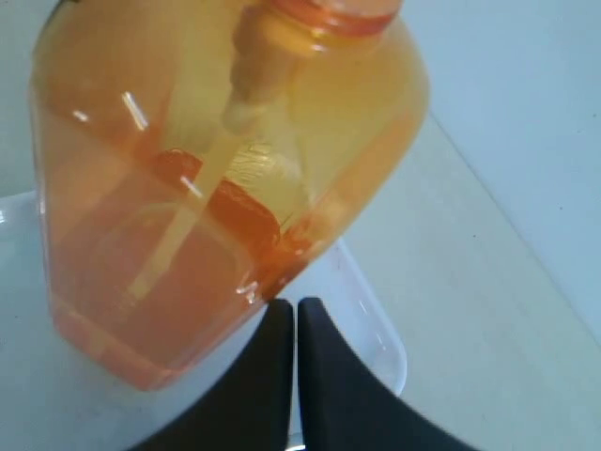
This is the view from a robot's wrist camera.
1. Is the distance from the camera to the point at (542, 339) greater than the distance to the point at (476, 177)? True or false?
false
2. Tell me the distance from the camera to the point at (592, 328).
Maybe 39.8 centimeters.
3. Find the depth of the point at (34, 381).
Roughly 22.5 centimeters.
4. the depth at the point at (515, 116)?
About 39.8 centimeters from the camera.
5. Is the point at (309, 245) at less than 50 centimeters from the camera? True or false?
true
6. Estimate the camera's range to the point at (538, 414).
Approximately 33.9 centimeters.
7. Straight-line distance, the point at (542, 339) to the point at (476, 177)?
I'd say 15.3 centimeters.
